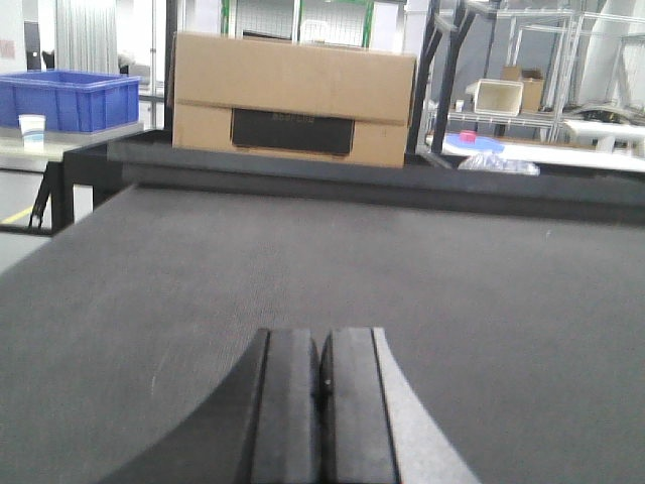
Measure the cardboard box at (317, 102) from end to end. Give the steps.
Real span ≈ 46.0 cm
Endpoints: (174, 88), (409, 111)
Span in the image = √((409 - 174)² + (111 - 88)²) = 236 px
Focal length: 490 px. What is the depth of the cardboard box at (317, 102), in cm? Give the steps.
Distance = focal length × real span / span in the image = 490 × 46.0 / 236 = 95.5 cm
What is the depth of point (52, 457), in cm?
32.2
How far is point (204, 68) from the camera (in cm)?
93.8
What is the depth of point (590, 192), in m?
0.980
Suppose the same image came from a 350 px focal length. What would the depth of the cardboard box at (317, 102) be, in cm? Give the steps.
Distance = focal length × real span / span in the image = 350 × 46.0 / 236 = 68.2 cm
